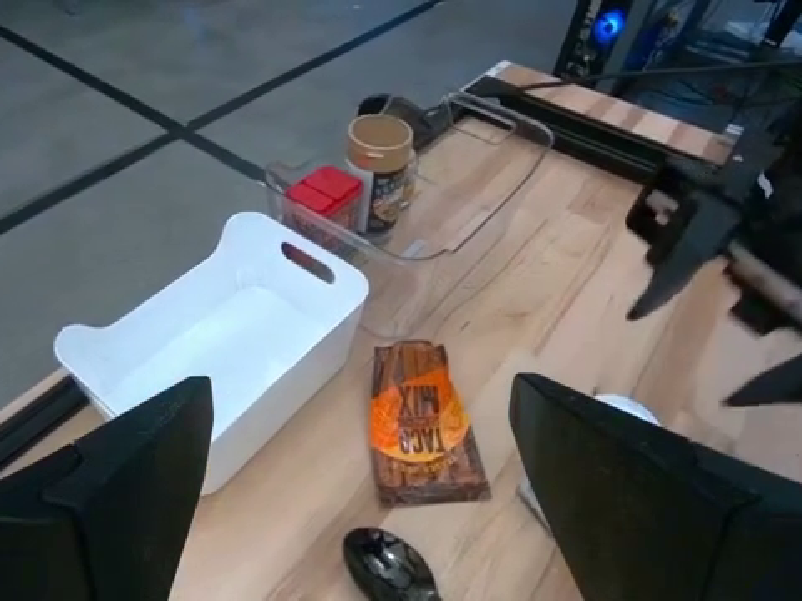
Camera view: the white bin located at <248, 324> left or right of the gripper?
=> Left.
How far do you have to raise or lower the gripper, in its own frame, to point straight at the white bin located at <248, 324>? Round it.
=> 12 centimeters down.
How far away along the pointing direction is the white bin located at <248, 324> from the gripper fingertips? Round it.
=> 34 centimeters.
